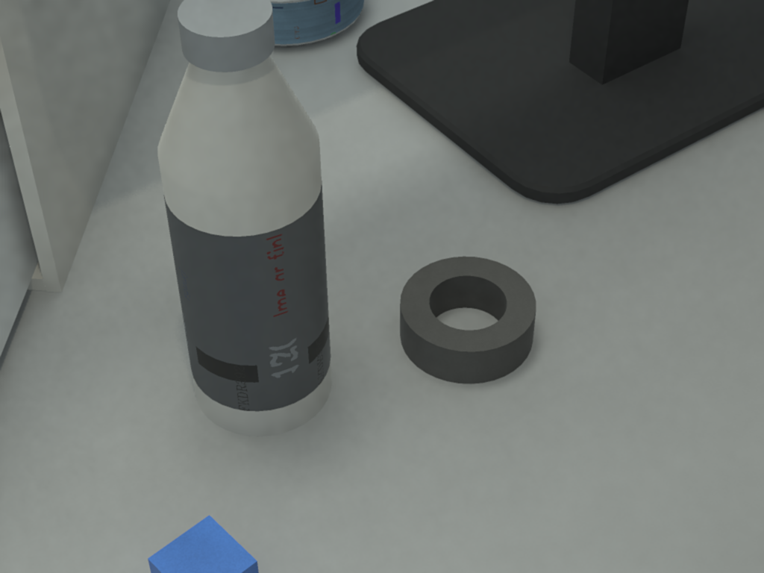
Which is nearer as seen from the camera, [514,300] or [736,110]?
[514,300]

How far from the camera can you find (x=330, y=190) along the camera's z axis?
0.636 meters

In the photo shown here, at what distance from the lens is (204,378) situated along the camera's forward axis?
51.7 cm

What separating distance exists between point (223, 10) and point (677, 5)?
32.5 cm

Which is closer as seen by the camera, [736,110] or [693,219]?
[693,219]

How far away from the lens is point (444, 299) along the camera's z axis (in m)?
0.571

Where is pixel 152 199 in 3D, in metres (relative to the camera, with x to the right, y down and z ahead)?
(-0.108, -0.041, 0.632)

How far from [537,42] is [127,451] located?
1.052 feet

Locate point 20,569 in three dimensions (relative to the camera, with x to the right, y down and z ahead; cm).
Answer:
(-13.0, 10.2, 48.4)

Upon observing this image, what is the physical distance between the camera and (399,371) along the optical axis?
1.811 feet

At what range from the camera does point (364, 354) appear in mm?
559

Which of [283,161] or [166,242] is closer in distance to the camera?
[283,161]

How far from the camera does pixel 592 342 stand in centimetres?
56.3

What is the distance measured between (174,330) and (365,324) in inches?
3.18

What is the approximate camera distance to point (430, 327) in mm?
543

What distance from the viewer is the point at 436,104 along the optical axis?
26.27 inches

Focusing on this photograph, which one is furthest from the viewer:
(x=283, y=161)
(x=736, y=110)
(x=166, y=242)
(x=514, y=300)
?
(x=736, y=110)

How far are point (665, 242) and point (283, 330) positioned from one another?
20.4cm

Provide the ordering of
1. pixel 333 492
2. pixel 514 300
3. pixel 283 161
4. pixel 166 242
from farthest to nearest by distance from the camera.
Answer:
pixel 166 242 → pixel 514 300 → pixel 333 492 → pixel 283 161

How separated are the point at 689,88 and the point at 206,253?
1.030 feet

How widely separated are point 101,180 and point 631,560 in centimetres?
30.9

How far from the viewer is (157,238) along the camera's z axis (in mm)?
612

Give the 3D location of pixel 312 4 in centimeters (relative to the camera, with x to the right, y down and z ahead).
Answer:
(-3.6, -14.7, 70.3)
